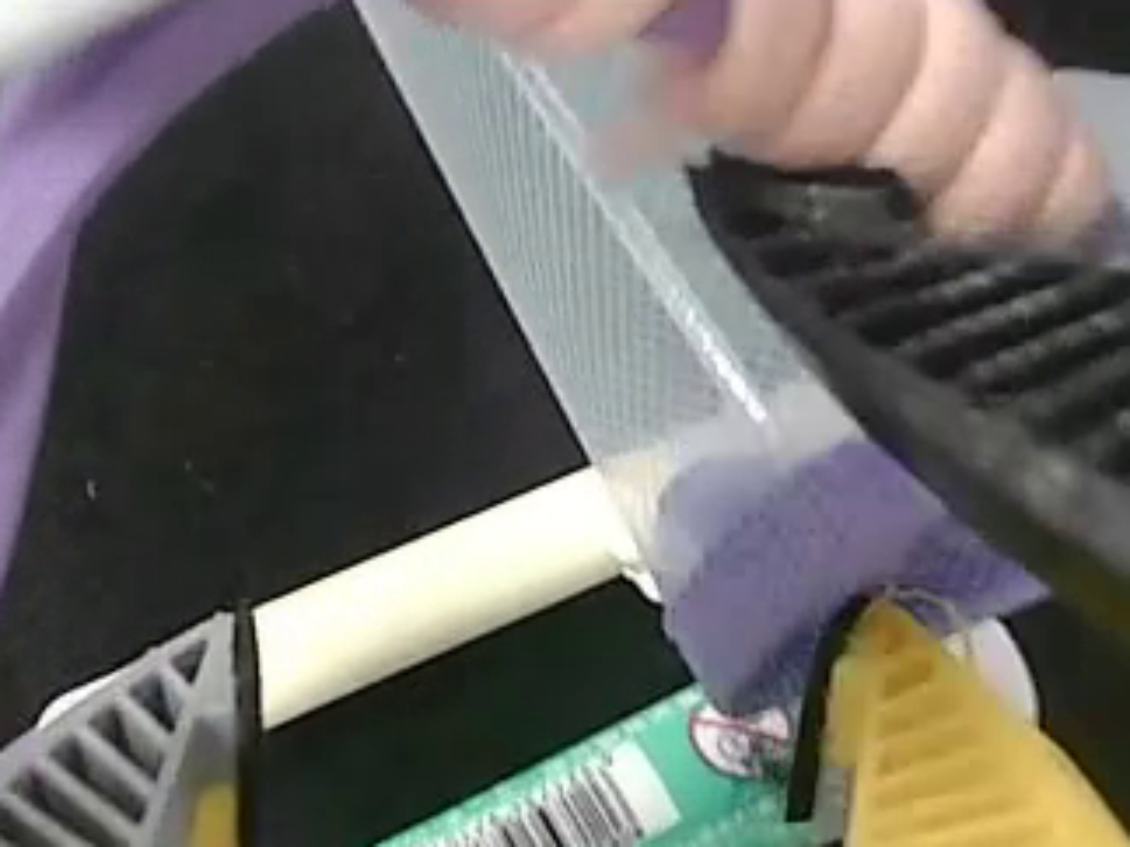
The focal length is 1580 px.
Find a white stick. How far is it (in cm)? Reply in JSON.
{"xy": [421, 586], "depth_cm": 19.0}
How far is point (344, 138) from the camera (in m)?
0.231
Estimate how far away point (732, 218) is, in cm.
12.4
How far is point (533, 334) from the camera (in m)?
0.214
